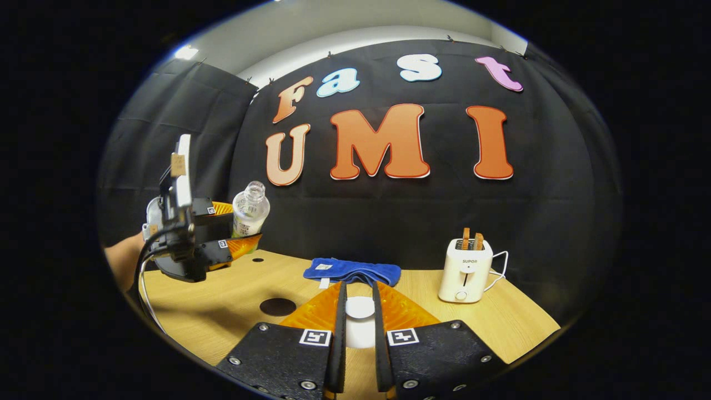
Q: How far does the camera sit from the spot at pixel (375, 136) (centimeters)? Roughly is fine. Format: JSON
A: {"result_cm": 59}
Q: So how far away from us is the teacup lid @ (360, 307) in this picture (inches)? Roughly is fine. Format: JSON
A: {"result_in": 4}
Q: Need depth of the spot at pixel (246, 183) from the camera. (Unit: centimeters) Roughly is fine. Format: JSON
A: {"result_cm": 84}
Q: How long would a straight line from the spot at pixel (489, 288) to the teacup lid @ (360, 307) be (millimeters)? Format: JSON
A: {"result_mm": 484}
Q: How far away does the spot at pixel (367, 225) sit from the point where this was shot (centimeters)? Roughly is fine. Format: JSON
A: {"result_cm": 63}
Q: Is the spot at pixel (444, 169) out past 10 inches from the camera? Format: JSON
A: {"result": true}
